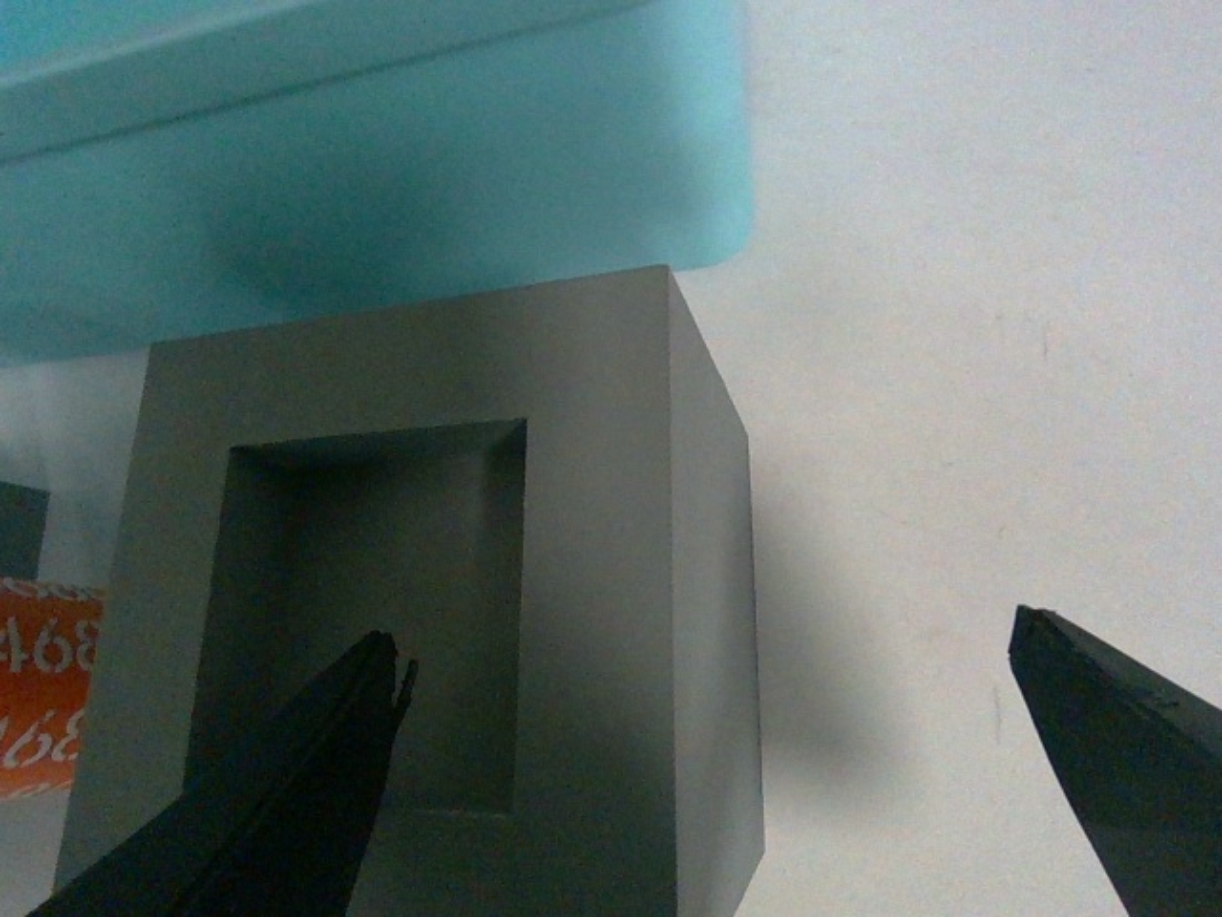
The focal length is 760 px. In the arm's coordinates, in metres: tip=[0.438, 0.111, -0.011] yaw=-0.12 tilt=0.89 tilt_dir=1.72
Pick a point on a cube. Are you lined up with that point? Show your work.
Cube: pixel (575, 480)
Going straight down, the gripper lands at: (672, 638)
Offset right in the image ≈ -0.009 m
Offset up in the image ≈ 0.019 m
Image right, in the arm's axes = (cos(yaw), sin(yaw)) = (cos(-0.12), sin(-0.12)) = (0.993, -0.120)
Image up, in the arm's axes = (-sin(yaw), cos(yaw)) = (0.120, 0.993)
Move = offset right × image right + offset up × image up = -0.009 × (0.993, -0.120) + 0.019 × (0.120, 0.993) = (-0.007, 0.020) m
Target = tip + move = (0.438, 0.111) + (-0.007, 0.020) = (0.431, 0.131) m
Length of the move = √((-0.007)² + 0.020²) = 0.021 m
Lined up (within 0.02 m)? 0.021 ≥ 0.02, so no
